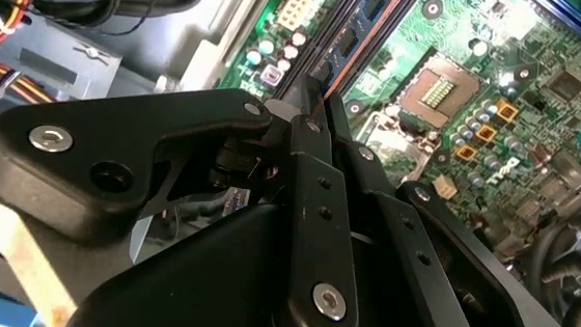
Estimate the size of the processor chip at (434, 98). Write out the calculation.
Actual span ≈ 3.9 cm
Endpoints: (421, 118), (456, 66)
Span in the image = √((456 - 421)² + (118 - 66)²) = 63 px
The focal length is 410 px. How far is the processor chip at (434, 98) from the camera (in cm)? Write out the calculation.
Distance from the camera = focal length · actual span / span in the image = 410 · 3.9 / 63 = 25.4 cm
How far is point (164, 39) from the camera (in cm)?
25.1
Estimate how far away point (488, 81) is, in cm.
25.5
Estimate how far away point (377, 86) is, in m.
0.25
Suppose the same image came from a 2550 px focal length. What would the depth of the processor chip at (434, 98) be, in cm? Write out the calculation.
Distance from the camera = focal length · actual span / span in the image = 2550 · 3.9 / 63 = 157.9 cm
